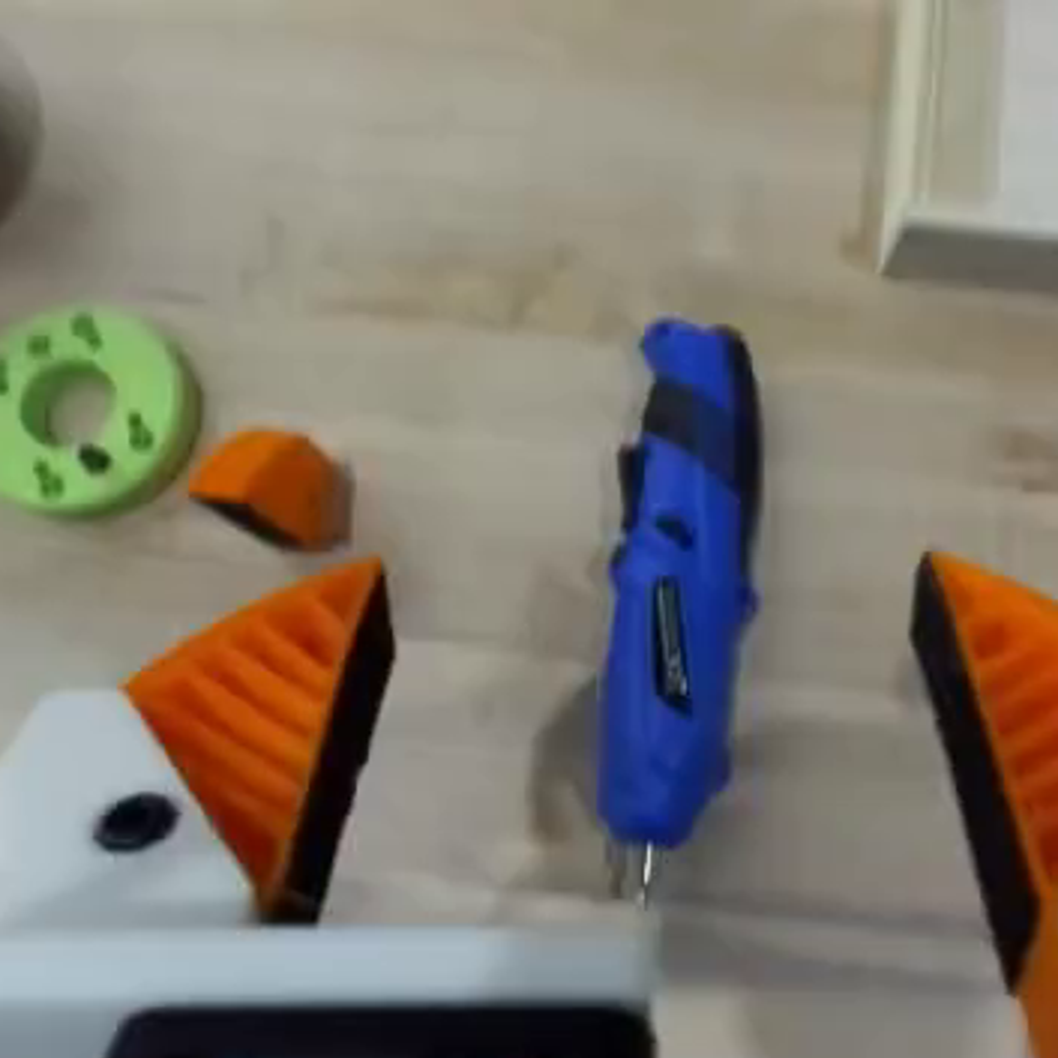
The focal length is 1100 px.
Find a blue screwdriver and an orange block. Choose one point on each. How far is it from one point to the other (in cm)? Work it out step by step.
Blue screwdriver: at (690, 463), depth: about 41.2 cm
Orange block: at (271, 481), depth: about 37.9 cm
Gap in the image plane: about 14.7 cm
Depth gap = 41.2 - 37.9 = 3.3 cm
Straight-line distance = sqrt(gap in the image plane^2 + depth gap^2) = sqrt(14.7^2 + 3.3^2) = 15.1 cm
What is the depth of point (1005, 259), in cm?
44.7
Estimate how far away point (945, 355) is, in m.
0.46
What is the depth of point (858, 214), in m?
0.48
